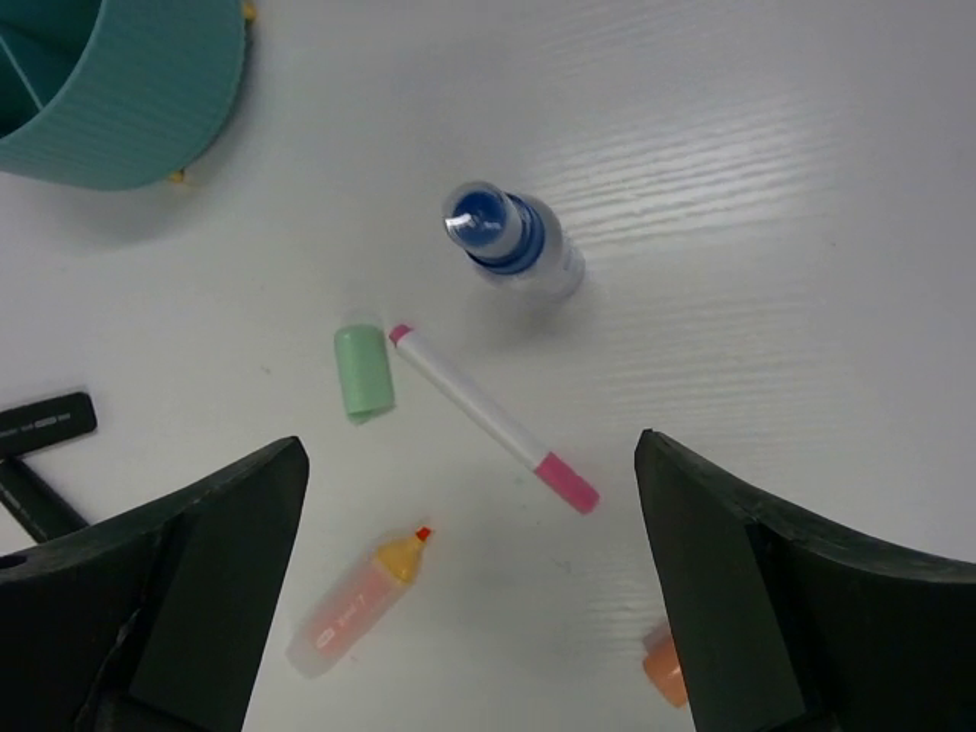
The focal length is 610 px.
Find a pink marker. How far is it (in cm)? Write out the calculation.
Location: (452, 382)
Edge pixels: (392, 329), (593, 507)
Size in the image = sqrt((593 - 392)**2 + (507 - 329)**2) = 268 px
Physical size ~ 12.6 cm
Distance from the camera = focal length * physical size / size in the image = 610 * 12.6 / 268 = 28.7 cm
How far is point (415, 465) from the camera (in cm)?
29.6
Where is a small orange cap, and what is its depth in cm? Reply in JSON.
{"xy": [662, 667], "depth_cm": 26.5}
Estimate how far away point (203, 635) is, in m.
0.098
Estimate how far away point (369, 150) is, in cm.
29.3
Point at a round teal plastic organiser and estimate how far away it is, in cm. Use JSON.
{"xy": [119, 87], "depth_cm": 23.2}
